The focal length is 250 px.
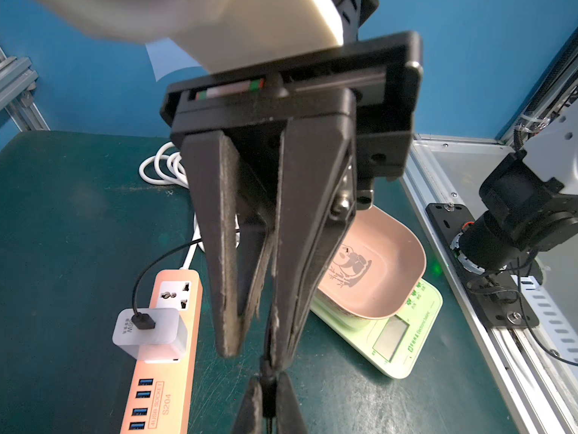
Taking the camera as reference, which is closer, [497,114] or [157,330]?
[157,330]

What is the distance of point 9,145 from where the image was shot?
1.318ft

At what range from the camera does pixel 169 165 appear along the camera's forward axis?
0.400m

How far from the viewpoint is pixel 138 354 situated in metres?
0.200

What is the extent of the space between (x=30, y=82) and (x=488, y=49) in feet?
2.559

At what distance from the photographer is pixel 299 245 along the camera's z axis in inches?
3.41

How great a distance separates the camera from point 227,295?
0.293 feet

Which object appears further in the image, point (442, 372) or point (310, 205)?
point (442, 372)

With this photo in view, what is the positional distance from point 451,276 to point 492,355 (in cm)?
9.8

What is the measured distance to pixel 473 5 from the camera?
44.5 cm

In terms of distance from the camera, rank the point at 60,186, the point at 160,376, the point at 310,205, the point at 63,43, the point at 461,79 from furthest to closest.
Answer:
1. the point at 461,79
2. the point at 63,43
3. the point at 60,186
4. the point at 160,376
5. the point at 310,205

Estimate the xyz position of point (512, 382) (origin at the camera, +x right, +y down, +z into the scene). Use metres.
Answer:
(0.248, 0.173, 0.293)

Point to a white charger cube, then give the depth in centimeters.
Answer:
(165, 336), 18.9 centimeters

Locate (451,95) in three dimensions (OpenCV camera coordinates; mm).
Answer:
(315, -220, 547)

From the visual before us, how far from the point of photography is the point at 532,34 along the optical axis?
1.605 feet

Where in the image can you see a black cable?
(143, 321)

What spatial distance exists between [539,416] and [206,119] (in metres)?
0.408

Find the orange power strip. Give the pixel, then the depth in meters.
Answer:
(176,374), 0.214 meters

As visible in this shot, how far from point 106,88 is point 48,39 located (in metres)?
0.090

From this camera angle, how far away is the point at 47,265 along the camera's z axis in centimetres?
28.5
